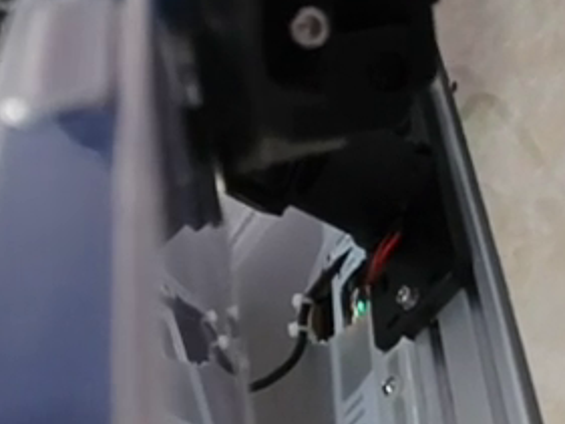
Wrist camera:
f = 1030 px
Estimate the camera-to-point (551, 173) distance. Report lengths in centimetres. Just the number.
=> 47
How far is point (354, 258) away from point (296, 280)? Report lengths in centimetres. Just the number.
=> 8
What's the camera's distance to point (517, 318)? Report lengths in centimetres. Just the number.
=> 44
